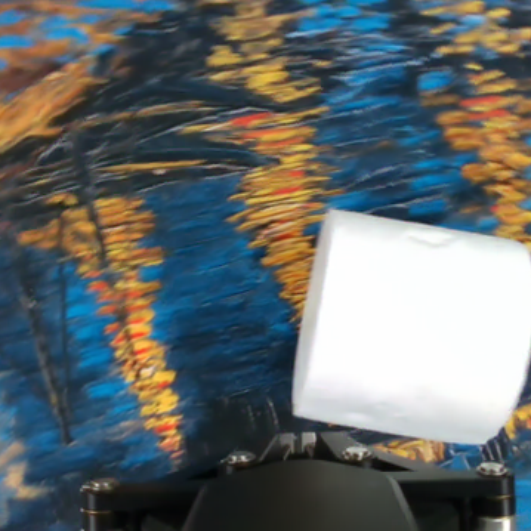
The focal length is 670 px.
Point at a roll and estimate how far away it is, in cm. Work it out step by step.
Location: (420, 318)
Endpoints: (400, 434), (436, 228)
Span in pixels = sqrt((436 - 400)^2 + (434 - 228)^2) = 209 px
Physical span: about 11.2 cm
Distance from the camera = focal length * physical span / span in pixels = 670 * 11.2 / 209 = 35.9 cm
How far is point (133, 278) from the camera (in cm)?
42.5
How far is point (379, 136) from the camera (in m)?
0.42
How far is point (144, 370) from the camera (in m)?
0.43
